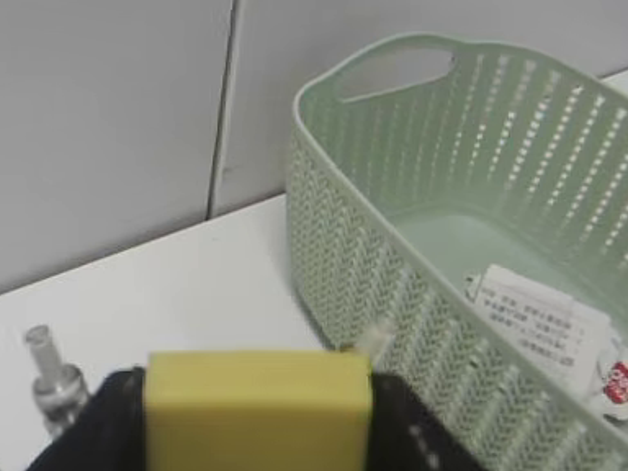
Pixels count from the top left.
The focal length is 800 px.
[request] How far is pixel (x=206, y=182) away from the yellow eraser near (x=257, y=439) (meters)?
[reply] 0.277 m
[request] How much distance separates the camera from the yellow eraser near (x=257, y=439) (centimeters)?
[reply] 10.7 cm
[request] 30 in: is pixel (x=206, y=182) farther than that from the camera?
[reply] no
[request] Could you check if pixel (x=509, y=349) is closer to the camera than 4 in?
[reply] no
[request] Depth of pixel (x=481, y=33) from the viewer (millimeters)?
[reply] 441 mm
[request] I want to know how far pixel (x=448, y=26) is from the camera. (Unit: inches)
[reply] 16.5 in
